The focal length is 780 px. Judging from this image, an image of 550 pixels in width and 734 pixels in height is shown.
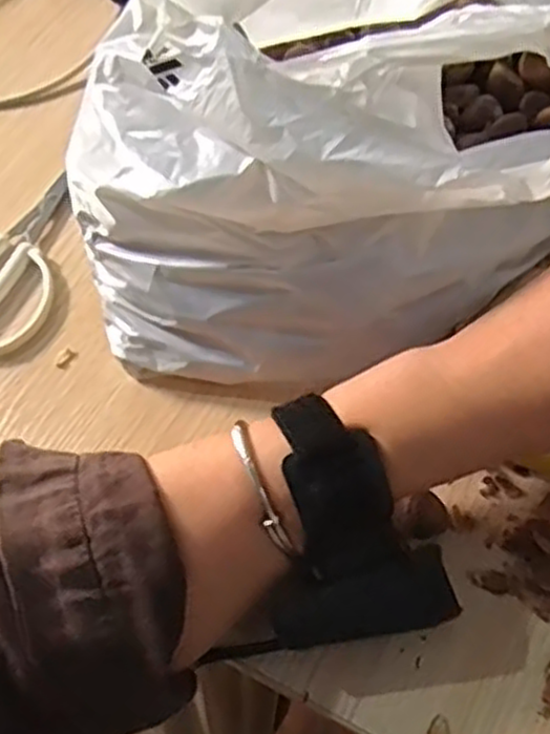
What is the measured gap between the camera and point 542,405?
0.275m

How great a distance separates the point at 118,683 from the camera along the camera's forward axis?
0.273 meters

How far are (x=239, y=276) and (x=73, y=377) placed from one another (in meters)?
0.113

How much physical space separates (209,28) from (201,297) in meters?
0.111

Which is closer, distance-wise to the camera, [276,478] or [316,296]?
[276,478]

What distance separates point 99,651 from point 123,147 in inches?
8.38

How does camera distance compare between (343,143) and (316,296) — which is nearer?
(343,143)

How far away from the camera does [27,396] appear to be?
1.343 feet

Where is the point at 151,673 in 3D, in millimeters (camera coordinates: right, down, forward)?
(-45, 111, 277)

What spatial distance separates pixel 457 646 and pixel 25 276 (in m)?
0.303

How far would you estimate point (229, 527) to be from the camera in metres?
0.286

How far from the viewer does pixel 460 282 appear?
37.5cm

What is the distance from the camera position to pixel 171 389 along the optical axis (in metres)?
0.399

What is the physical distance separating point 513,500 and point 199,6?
246 mm

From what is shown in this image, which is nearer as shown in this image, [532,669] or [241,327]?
[532,669]

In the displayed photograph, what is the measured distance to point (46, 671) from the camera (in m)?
0.268

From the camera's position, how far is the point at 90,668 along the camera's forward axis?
27.0cm

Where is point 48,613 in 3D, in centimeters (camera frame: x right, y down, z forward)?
(-7.8, 8.6, 27.1)

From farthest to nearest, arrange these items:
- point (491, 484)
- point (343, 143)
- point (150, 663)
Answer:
1. point (491, 484)
2. point (343, 143)
3. point (150, 663)

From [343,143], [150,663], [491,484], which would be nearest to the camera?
[150,663]

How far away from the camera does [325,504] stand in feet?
0.936

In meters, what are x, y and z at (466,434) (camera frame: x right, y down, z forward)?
(0.071, 0.025, 0.281)

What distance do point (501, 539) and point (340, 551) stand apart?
8.6cm
